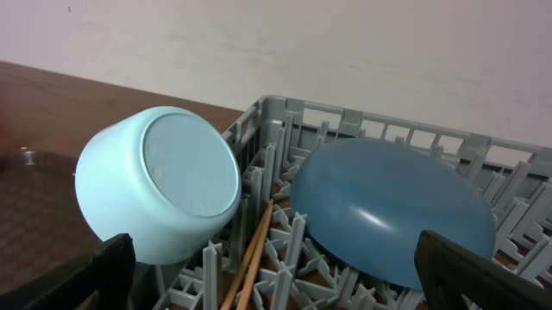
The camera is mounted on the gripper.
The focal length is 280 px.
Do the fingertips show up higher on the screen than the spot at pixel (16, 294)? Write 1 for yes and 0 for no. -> 1
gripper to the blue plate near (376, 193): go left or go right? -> right
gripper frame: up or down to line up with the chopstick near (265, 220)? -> down
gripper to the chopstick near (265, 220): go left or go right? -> left
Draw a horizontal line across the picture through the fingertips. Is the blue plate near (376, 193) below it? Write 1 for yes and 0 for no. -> 0
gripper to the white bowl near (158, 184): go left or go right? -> left
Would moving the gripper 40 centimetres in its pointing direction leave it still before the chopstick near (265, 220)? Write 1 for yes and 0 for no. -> 0
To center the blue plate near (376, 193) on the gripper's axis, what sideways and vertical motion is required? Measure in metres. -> 0.087 metres to the right, 0.058 metres down
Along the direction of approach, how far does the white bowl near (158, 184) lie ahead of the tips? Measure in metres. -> 0.073 metres
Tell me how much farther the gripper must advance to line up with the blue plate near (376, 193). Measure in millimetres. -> 131 millimetres
